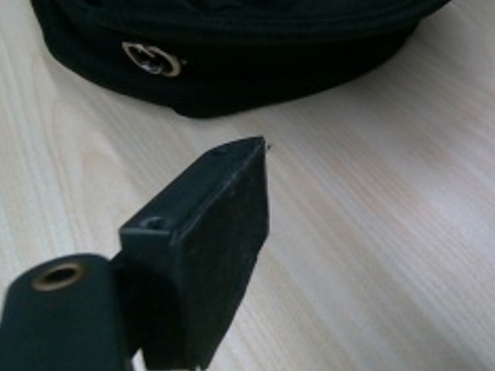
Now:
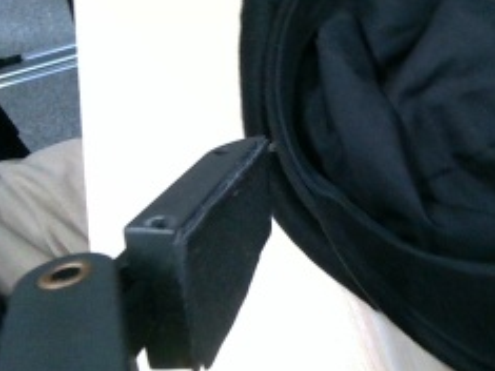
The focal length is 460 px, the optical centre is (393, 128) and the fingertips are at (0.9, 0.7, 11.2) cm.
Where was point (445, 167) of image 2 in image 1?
[230, 4]
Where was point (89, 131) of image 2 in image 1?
out of view
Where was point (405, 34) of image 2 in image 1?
out of view
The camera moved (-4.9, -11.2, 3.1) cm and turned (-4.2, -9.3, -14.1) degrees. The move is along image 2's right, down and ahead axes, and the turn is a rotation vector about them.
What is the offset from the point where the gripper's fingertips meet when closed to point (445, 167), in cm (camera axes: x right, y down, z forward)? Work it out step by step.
Same point in image 1: (230, 4)
Lens distortion: small
With the camera's turn undone = (230, 4) rotated by (4.2, 9.3, 14.1) degrees = (345, -54)
Parallax in y = -54 - 167 = -221 px
Pixels from centre = -54 - 128 = -182 px
Depth = (focal length · move down - pixels from centre · move ahead) / parallax = (460 · (-11.2) - (-182) · 3.1) / (-221) = (-5152 - (-564.2)) / (-221) = -4587.8 / (-221) = 20.8 cm
Right of the camera = (x - centre x) · depth / focal length = (445 - 393) · 20.8 / 460 = 2.4 cm
Down from the camera = (y - centre y) · depth / focal length = (167 - 128) · 20.8 / 460 = 1.8 cm
From the fingertips = (right, down, depth) - fingertips = (2.4, 1.8, 20.8) - (0.9, 0.7, 11.2) = (1.5, 1.1, 9.6) cm
Between the fingers? no
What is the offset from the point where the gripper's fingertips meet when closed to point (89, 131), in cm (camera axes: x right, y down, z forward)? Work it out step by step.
Same point in image 1: out of view, so can't triangulate
Estimated depth ≈ 24.0 cm
Right of the camera = (x - centre x) · depth / focal length = (89 - 393) · 24.0 / 460 = -15.9 cm
Down from the camera = (y - centre y) · depth / focal length = (131 - 128) · 24.0 / 460 = 0.2 cm
From the fingertips = (right, down, depth) - fingertips = (-15.9, 0.2, 24.0) - (0.9, 0.7, 11.2) = (-16.8, -0.5, 12.8) cm
Between the fingers? no
